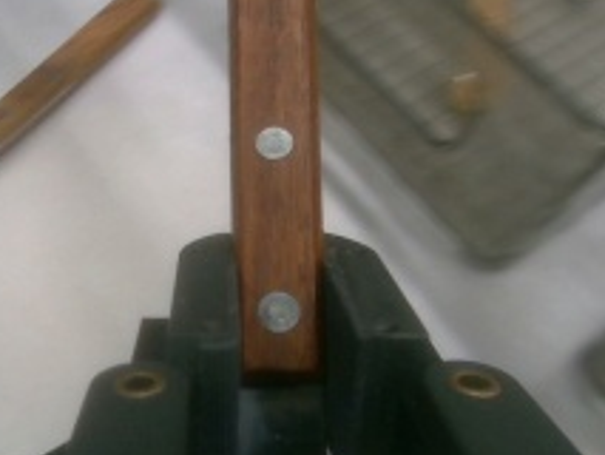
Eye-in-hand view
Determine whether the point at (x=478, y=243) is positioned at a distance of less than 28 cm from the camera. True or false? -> True
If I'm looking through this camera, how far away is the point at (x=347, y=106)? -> That's 23.3 cm.
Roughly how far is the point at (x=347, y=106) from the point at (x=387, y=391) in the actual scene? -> Best guess: 17.0 cm.
